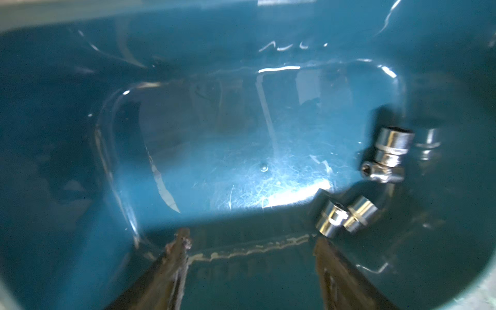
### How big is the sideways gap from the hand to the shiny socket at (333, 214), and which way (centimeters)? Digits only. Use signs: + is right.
6.8

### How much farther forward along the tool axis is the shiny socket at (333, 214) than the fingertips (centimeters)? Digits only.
4.0

